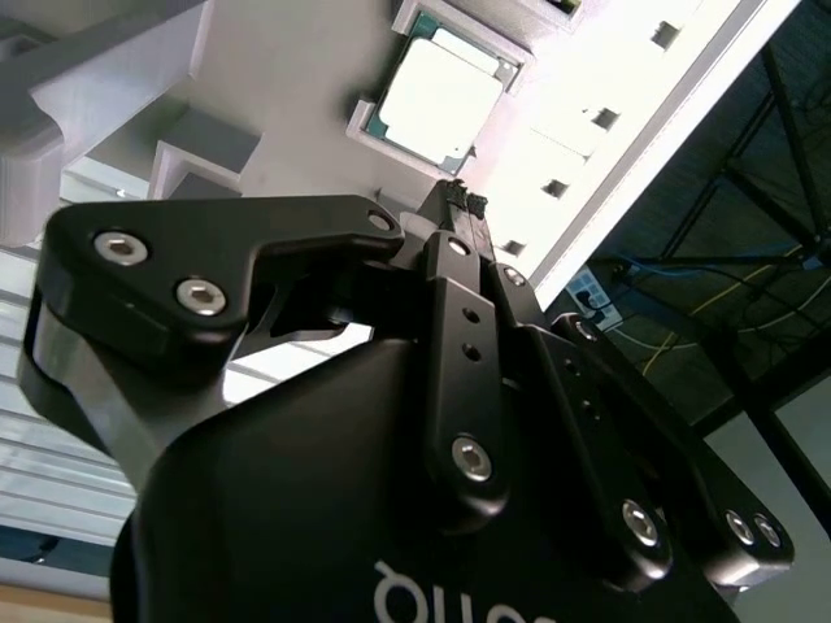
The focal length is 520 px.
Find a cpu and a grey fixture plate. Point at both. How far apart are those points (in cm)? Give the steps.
Cpu: pixel (442, 95), depth ≈ 21.2 cm
Grey fixture plate: pixel (274, 66), depth ≈ 21.9 cm
Difference in the image plane ≈ 7.3 cm
Depth difference = 21.9 - 21.2 = 0.7 cm
Total distance = √(difference in the image plane² + depth difference²) = √(7.3² + 0.7²) = 7.3 cm
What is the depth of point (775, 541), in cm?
9.4
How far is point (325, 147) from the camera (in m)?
0.242
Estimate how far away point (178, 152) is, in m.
0.203
